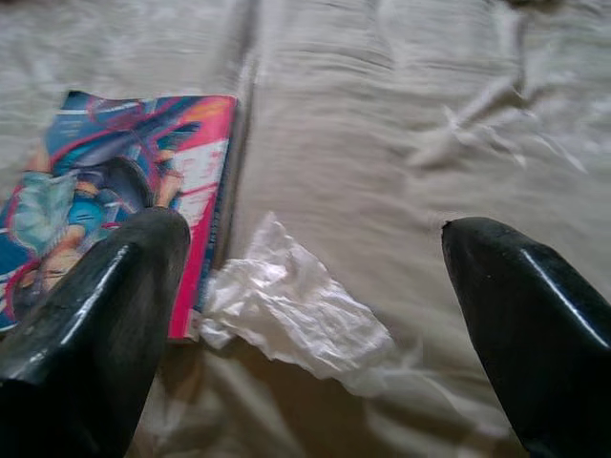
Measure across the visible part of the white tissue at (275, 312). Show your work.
True size ≈ 10.2 cm
Opposite edges: (226, 265), (342, 378)
Size in pixels = √((342 - 226)² + (378 - 265)²) = 162 px
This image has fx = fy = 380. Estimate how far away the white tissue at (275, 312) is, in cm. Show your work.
Distance = focal length · true size / size in pixels = 380 · 10.2 / 162 = 23.9 cm
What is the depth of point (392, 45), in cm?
41.9
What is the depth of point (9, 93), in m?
0.349
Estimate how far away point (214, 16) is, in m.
0.426
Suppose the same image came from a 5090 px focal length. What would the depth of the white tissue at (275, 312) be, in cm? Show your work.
Distance = focal length · true size / size in pixels = 5090 · 10.2 / 162 = 320.5 cm
